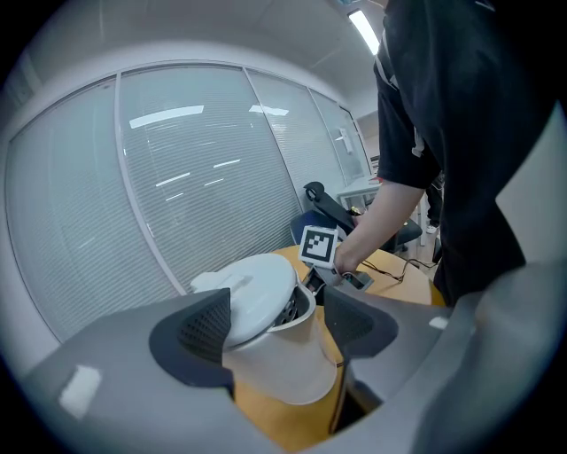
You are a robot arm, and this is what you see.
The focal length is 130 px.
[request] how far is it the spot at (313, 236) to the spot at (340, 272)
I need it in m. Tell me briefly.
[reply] roughly 0.091 metres
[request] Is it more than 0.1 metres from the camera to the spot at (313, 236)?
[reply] Yes.
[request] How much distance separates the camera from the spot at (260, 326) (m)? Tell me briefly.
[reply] Depth: 0.078 metres.
